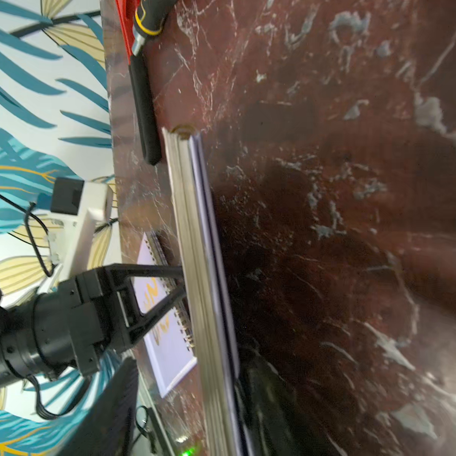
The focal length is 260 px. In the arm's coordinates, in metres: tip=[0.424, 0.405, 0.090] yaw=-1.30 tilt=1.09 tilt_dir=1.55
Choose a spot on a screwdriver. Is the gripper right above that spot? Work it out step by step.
Screwdriver: at (150, 27)
Where the gripper would land: (321, 317)
Offset right in the image ≈ -0.167 m
Offset up in the image ≈ 0.180 m
Image right, in the arm's axes = (cos(yaw), sin(yaw)) = (cos(-1.30), sin(-1.30)) = (0.267, -0.964)
Image up, in the arm's axes = (-sin(yaw), cos(yaw)) = (0.964, 0.267)
Move = offset right × image right + offset up × image up = -0.167 × (0.267, -0.964) + 0.180 × (0.964, 0.267) = (0.129, 0.209) m
Goal = tip + move = (0.424, 0.405) + (0.129, 0.209) = (0.553, 0.614) m
Length of the move = √(0.129² + 0.209²) = 0.246 m
Lined up (within 0.02 m)? 0.246 ≥ 0.02, so no
